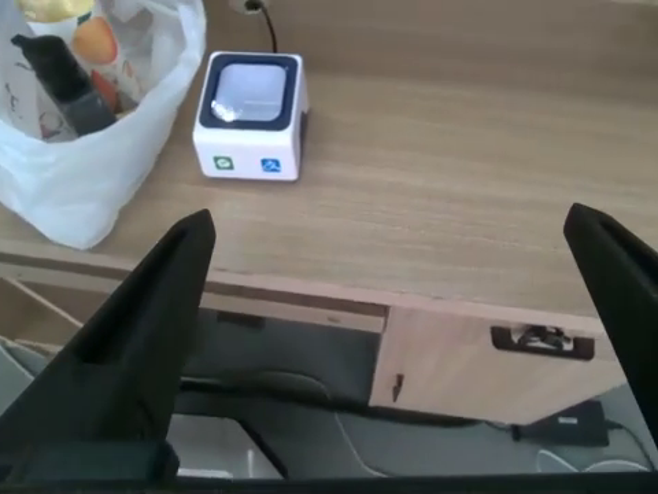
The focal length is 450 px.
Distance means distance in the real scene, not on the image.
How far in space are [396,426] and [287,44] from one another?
84.8 cm

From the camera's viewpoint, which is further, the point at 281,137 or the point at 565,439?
the point at 565,439

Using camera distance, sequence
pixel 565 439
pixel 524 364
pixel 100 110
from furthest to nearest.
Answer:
pixel 565 439
pixel 524 364
pixel 100 110

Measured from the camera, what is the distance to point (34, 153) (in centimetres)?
34.4

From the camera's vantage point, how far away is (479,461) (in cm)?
99.2

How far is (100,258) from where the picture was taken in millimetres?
414

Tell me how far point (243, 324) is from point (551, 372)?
2.423 feet

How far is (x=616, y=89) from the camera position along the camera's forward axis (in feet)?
1.669

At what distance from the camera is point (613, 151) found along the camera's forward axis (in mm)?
465

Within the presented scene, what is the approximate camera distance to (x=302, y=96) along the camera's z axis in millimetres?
454

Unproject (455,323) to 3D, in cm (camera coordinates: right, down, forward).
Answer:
(13.1, 7.8, 45.5)

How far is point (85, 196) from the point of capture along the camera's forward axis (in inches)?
15.69

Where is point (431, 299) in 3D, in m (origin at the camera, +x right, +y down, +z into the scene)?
(0.090, 0.046, 0.388)

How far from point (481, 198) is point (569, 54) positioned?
0.265 metres

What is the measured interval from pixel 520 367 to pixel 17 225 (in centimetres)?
56.2

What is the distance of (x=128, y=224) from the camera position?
425 millimetres

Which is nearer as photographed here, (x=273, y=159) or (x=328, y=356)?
(x=273, y=159)

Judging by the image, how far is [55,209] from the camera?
379 mm

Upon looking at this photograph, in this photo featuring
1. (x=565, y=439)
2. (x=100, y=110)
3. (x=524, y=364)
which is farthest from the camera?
(x=565, y=439)

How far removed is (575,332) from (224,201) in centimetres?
37.1

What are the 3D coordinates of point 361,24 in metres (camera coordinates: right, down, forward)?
(0.042, -0.284, 0.570)

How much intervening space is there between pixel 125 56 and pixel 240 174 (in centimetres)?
16.8

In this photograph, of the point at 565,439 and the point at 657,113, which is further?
the point at 565,439
